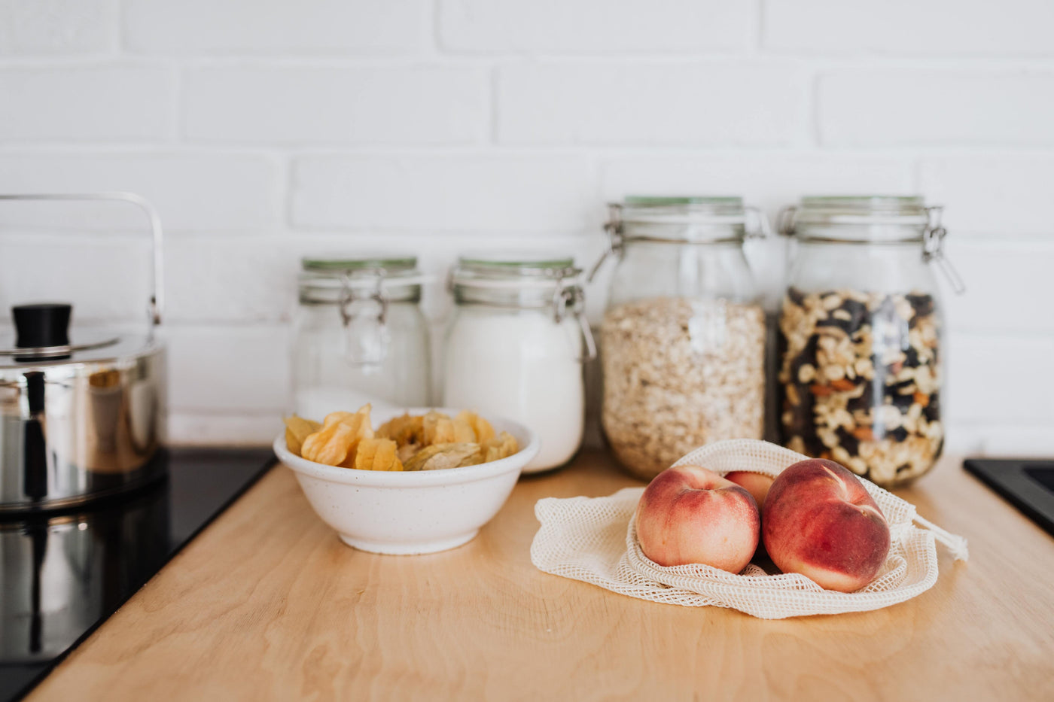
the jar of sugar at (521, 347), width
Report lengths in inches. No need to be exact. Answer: 4 in.
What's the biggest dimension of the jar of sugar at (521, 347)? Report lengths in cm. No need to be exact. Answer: 16 cm.
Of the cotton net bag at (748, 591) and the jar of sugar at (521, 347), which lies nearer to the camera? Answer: The cotton net bag.
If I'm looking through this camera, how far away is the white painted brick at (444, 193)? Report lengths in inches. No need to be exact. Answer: 39 in.
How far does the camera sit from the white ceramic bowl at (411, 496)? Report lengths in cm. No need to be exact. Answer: 75 cm.
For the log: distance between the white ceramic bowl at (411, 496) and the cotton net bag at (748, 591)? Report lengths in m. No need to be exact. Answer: 0.21 m.
